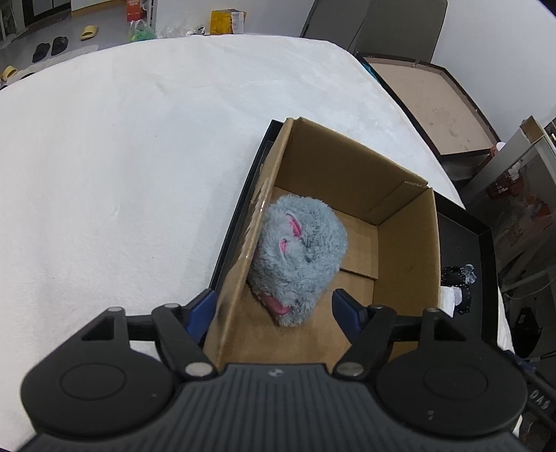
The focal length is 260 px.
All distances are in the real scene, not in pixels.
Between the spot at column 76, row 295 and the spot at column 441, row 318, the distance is 26cm.
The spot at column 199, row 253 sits 23cm from the camera.
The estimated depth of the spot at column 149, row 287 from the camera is 20cm.
